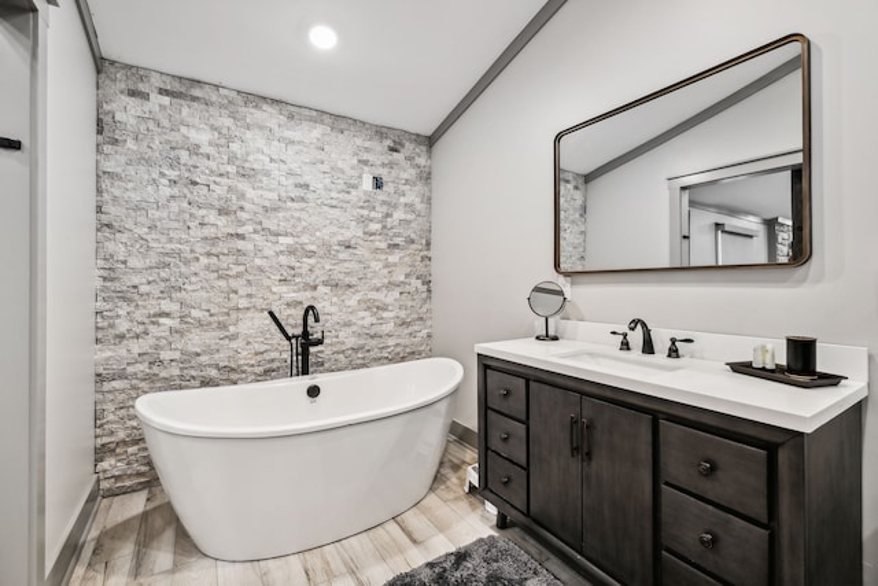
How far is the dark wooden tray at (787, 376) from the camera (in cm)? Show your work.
Opposite edges: (726, 364), (840, 383)
Actual size ≈ 35.2 cm
Size in the image = √((840 − 726)² + (383 − 364)²) = 116 px
Focal length ≈ 380 px
Depth = focal length × actual size / size in the image = 380 × 35.2 / 116 = 115.3 cm
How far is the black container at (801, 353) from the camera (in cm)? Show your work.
Opposite edges: (801, 336), (801, 376)
Actual size ≈ 12.2 cm
Size in the image = 376 − 336 = 40 px
Depth = focal length × actual size / size in the image = 380 × 12.2 / 40 = 115.9 cm
